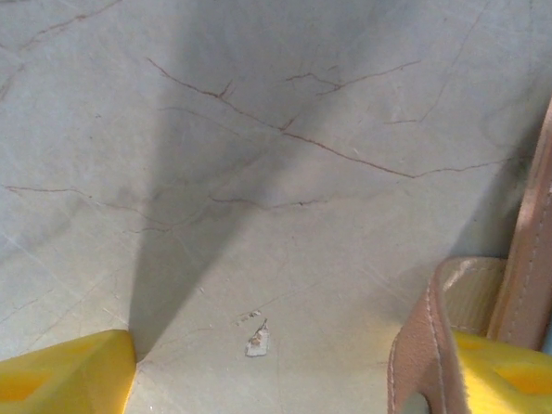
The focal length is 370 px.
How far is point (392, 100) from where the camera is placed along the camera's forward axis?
0.076 m

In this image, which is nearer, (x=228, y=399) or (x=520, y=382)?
(x=520, y=382)

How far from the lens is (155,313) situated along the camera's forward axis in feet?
0.293

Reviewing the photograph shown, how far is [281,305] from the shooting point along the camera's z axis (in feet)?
0.293

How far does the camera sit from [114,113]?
76 millimetres

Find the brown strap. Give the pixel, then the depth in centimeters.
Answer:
[421, 346], 7.7 centimeters

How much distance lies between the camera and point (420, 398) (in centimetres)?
7.4

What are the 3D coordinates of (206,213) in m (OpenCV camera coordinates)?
(-0.016, 0.001, 0.082)

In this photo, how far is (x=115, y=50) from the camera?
0.236 ft

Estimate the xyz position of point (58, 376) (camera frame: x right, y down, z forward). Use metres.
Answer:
(-0.040, 0.031, 0.065)

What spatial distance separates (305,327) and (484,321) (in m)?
0.042

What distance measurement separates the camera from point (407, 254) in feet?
0.281

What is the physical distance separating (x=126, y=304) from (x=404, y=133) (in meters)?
0.076

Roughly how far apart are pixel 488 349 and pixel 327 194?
0.046 meters

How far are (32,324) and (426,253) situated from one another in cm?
9.9

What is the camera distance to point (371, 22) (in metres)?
0.071

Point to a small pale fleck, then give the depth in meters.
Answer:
(258, 339), 0.092 meters
